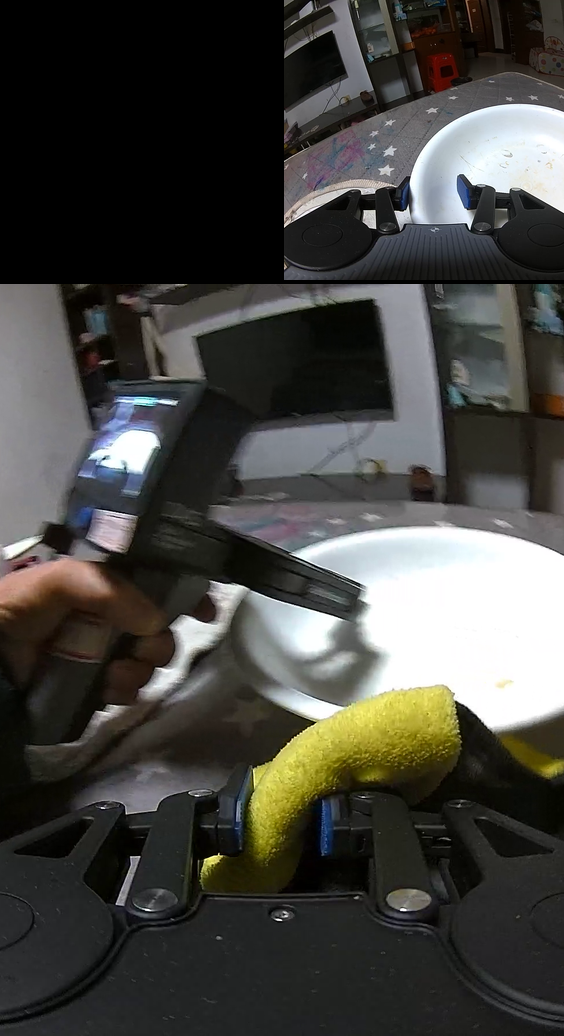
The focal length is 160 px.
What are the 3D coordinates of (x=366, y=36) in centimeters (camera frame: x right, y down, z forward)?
(-58.8, -102.4, 128.8)

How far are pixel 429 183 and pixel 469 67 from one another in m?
3.130

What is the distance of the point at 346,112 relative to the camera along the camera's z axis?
60.00 inches

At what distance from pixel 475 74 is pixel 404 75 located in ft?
4.510

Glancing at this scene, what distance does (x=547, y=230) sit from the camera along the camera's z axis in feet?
0.143

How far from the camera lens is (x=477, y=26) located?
381.0 centimetres

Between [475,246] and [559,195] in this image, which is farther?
[559,195]

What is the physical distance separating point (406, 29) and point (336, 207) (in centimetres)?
200.9

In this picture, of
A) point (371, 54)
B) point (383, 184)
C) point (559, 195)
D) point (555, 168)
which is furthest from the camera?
point (371, 54)

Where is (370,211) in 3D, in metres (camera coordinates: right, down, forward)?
(-0.060, 0.079, 0.158)

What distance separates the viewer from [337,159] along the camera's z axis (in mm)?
249

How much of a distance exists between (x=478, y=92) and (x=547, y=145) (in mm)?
219

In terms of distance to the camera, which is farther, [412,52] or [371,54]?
[412,52]

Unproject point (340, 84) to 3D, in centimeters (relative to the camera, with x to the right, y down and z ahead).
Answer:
(-101.9, -67.1, 168.1)

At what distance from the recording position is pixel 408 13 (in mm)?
1653

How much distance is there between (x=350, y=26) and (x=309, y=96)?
973 millimetres

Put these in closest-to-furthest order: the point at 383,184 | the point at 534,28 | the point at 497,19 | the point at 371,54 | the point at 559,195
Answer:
the point at 559,195, the point at 383,184, the point at 371,54, the point at 534,28, the point at 497,19

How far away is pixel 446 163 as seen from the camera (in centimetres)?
16.1

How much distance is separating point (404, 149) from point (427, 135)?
4.1cm

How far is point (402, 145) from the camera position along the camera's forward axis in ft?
0.784

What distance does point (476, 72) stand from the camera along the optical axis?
2.509 metres

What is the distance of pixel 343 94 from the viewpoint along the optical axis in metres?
1.762

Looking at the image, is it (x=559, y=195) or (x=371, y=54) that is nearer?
(x=559, y=195)
